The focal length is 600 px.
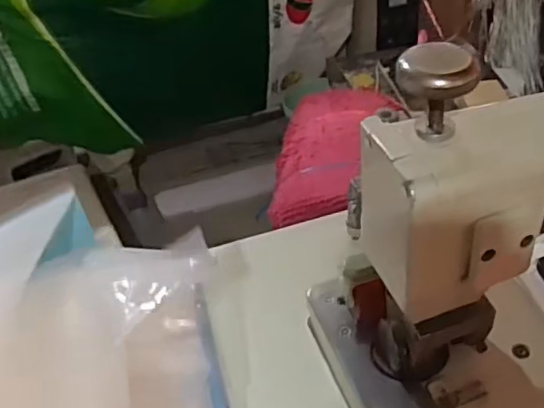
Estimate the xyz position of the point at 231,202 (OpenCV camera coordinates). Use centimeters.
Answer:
(-10.1, 0.0, 186.2)

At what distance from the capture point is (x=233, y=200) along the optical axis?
1.871 metres

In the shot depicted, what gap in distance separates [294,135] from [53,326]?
834 mm

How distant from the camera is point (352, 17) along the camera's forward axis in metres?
1.741

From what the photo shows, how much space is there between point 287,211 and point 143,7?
72.7 cm

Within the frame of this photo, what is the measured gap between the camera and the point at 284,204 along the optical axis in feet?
3.594

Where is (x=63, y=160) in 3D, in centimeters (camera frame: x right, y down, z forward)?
(-54.0, -11.1, 187.8)

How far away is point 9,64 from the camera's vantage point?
5.268ft

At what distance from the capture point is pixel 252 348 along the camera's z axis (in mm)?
648

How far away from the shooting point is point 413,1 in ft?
5.550

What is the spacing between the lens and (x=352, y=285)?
551mm

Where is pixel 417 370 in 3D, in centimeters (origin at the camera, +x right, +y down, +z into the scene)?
(12.6, 14.5, 50.4)

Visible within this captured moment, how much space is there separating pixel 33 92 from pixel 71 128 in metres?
0.131

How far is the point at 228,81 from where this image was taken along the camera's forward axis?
179.1 cm

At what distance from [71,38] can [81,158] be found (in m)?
0.420

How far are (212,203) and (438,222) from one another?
1505 mm

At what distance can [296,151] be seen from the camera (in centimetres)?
120.9

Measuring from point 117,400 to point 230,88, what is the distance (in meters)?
1.376
